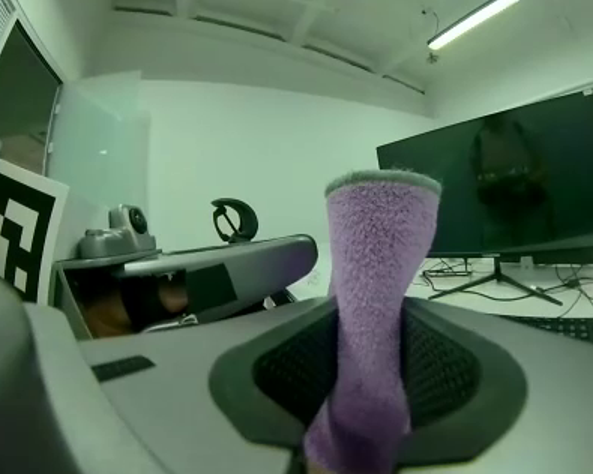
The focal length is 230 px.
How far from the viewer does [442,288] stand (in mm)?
582

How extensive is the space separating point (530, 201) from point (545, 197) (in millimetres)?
37

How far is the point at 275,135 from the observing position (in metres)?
2.438

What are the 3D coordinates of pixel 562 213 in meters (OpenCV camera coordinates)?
(0.557, -0.015, 0.274)

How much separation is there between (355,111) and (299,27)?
1377 millimetres

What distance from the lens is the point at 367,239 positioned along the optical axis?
0.094 metres

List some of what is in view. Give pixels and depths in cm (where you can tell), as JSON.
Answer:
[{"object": "keyboard", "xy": [583, 336]}, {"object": "cloth", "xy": [373, 312], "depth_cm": 9.2}]

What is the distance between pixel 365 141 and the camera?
2.817 meters

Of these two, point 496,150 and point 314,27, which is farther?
point 314,27

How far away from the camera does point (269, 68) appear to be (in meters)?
2.419

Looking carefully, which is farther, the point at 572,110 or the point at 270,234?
the point at 270,234

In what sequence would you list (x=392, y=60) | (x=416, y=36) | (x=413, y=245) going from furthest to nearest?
(x=392, y=60) > (x=416, y=36) > (x=413, y=245)

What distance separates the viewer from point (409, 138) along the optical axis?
1.783ft

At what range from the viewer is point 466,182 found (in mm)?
444

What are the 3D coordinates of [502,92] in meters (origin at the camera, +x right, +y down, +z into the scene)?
(2.832, -2.005, 1.887)

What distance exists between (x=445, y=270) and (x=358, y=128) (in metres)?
2.664

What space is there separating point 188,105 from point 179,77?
0.383 meters

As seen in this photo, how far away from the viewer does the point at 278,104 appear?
244.9 centimetres
